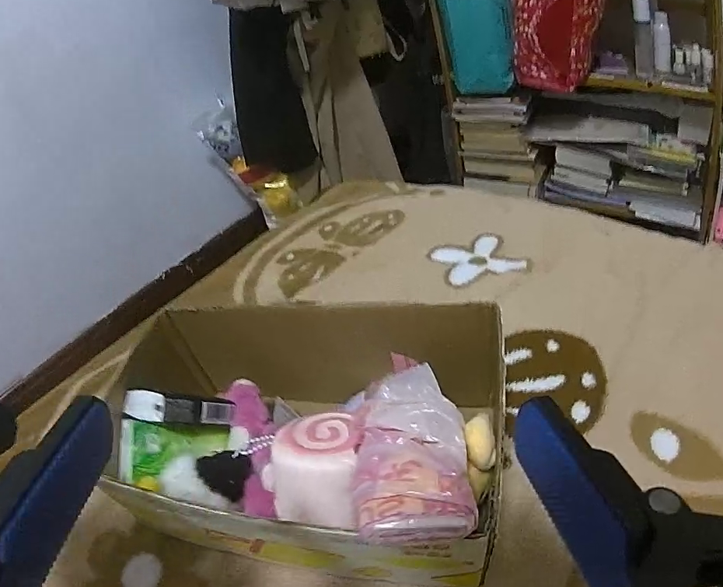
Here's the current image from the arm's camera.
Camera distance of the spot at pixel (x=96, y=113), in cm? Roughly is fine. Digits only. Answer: 100
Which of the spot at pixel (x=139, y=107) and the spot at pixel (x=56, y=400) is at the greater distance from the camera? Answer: spot at pixel (x=139, y=107)
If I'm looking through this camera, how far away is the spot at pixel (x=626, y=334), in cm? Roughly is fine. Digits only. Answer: 37
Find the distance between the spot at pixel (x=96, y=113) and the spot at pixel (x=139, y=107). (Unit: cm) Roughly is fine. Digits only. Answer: 13
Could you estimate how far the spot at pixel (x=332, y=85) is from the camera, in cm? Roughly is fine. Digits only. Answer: 113
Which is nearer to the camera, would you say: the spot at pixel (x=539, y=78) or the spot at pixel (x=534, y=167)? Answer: spot at pixel (x=539, y=78)
